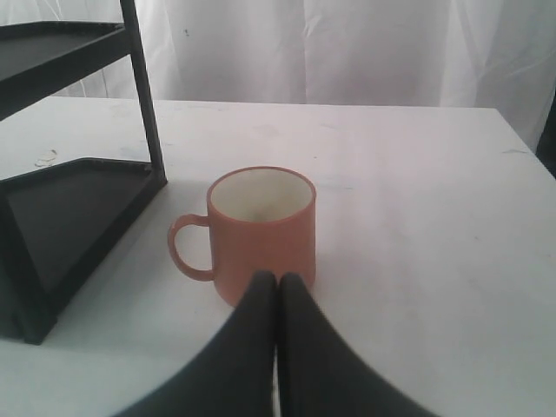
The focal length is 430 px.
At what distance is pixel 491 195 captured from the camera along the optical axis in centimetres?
48.1

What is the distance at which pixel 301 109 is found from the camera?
735mm

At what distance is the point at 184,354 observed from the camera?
306 millimetres

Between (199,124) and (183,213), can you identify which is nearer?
(183,213)

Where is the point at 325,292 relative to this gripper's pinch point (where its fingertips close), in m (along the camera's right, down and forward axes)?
(0.041, 0.052, 0.236)

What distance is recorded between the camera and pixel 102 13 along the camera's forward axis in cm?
79.7

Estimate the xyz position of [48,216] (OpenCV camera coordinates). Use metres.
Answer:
(-0.236, 0.027, 0.446)

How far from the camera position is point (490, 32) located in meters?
0.73

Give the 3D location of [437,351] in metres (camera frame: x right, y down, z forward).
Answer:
(0.113, 0.113, 0.304)

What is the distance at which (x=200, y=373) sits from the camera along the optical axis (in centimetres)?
6.9

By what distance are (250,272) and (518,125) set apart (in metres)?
0.70

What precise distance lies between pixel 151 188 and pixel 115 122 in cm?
27.1

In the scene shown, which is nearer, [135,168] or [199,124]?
[135,168]

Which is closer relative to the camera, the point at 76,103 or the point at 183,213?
the point at 183,213

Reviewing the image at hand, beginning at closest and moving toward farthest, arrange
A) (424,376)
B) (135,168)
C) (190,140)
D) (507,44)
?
1. (424,376)
2. (135,168)
3. (190,140)
4. (507,44)

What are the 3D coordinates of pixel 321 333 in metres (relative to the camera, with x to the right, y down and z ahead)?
(0.009, 0.028, 0.086)

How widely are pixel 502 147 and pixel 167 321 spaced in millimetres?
495

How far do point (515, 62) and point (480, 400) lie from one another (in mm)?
661

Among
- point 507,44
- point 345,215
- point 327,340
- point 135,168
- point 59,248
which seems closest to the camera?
point 327,340

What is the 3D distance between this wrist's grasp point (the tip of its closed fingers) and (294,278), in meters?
0.01

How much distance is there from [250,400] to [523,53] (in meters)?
0.84

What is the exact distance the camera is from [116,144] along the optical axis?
61.9 cm

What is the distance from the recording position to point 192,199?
48.7 centimetres

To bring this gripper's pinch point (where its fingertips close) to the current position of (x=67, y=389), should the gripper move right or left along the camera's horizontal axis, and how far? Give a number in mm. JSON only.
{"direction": "left", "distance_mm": 138}

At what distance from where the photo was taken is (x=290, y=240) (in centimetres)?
30.7

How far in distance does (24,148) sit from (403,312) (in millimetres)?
560

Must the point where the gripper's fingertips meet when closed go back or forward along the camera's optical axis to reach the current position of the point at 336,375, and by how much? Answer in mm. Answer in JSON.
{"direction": "back", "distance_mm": 49}
